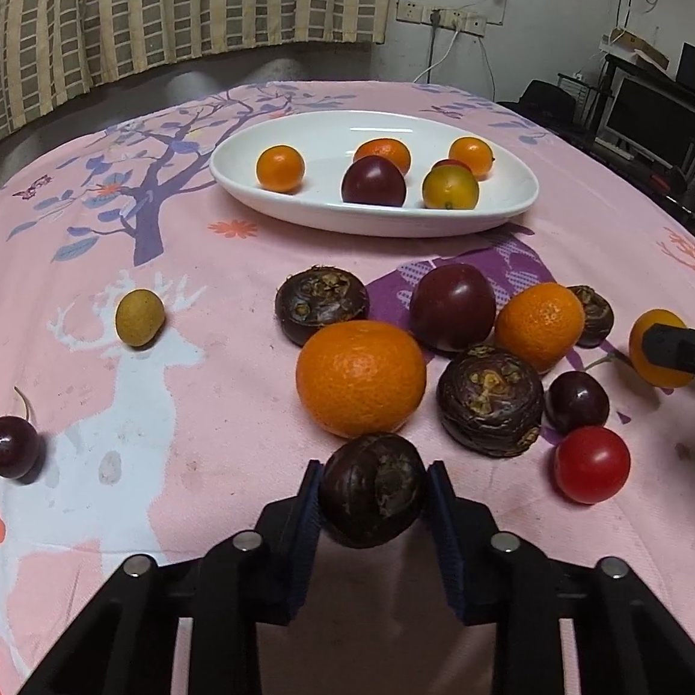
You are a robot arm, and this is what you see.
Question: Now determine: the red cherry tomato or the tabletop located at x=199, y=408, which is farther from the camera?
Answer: The tabletop.

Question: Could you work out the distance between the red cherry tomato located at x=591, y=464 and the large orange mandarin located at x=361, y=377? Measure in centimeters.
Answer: Roughly 9 centimetres.

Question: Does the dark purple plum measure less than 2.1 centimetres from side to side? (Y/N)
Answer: N.

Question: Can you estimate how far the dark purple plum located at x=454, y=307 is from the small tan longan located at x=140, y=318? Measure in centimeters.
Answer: Roughly 14 centimetres.

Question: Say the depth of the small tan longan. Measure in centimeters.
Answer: Roughly 15 centimetres.

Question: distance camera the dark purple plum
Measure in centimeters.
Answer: Roughly 15 centimetres.

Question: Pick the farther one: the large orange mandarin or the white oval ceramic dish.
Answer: The white oval ceramic dish.

